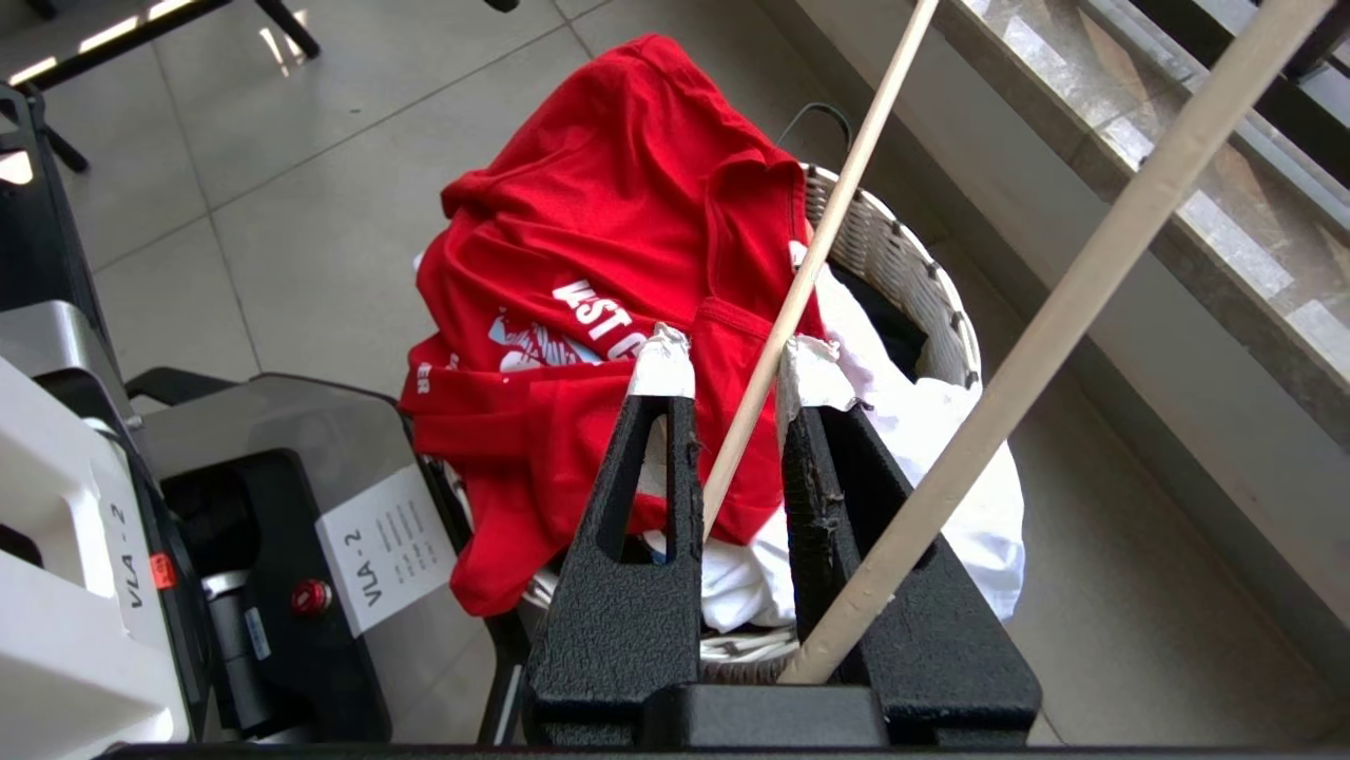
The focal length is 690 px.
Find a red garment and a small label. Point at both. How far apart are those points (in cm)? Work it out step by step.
Red garment: pixel (630, 217), depth: about 48.6 cm
Small label: pixel (250, 613), depth: about 55.0 cm
Offset across the image: about 43.6 cm
Depth offset = 55.0 - 48.6 = 6.4 cm
Distance = sqrt(offset across the image^2 + depth offset^2) = sqrt(43.6^2 + 6.4^2) = 44.1 cm
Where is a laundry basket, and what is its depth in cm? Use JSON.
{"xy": [879, 251], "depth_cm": 50.1}
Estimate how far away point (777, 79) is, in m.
0.958
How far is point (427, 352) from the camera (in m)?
0.466
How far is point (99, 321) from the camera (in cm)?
56.8
